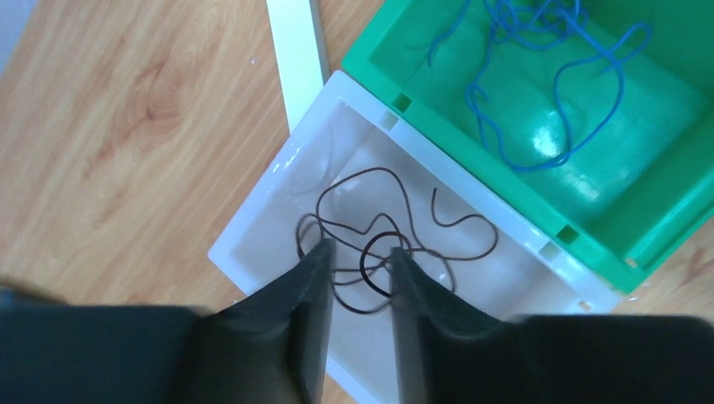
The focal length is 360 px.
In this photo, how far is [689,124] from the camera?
19.6cm

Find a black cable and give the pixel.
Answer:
[396, 227]

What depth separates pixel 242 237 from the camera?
19.2cm

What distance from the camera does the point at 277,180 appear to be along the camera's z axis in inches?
7.13

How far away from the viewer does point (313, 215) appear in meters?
0.26

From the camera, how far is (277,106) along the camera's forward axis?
26.2 centimetres

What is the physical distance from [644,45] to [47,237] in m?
0.48

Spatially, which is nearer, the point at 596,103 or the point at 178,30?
the point at 596,103

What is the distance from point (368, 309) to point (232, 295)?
0.11m

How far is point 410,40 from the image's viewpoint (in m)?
0.18

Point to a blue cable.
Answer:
[548,93]

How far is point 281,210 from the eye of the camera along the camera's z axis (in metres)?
0.21

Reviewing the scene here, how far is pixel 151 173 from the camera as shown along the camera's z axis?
0.30 m

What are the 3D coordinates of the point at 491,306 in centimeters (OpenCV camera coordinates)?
(8.2, 6.5, 23.3)

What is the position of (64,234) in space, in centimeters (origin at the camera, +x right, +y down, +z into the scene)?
(-27.2, 2.6, 32.6)

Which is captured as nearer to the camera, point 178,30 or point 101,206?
point 178,30

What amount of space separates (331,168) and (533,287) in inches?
5.71

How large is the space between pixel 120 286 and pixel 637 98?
405 millimetres

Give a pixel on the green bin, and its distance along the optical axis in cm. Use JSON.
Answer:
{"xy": [666, 202], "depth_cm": 17.1}

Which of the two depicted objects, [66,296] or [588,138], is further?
[66,296]

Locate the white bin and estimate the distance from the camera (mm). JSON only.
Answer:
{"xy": [253, 210], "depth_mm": 187}
